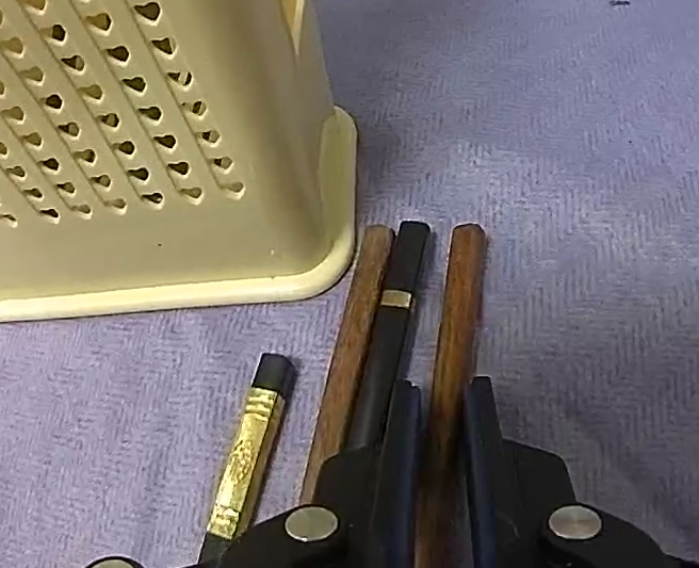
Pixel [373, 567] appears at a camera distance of 7.6cm.
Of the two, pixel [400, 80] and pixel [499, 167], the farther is pixel [400, 80].
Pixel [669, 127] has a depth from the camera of 15.7cm.
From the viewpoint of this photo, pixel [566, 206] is 15.1cm away.
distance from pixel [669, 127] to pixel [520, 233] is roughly 5.5cm
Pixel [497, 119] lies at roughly 17.1cm from the camera.
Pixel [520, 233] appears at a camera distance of 15.0cm.
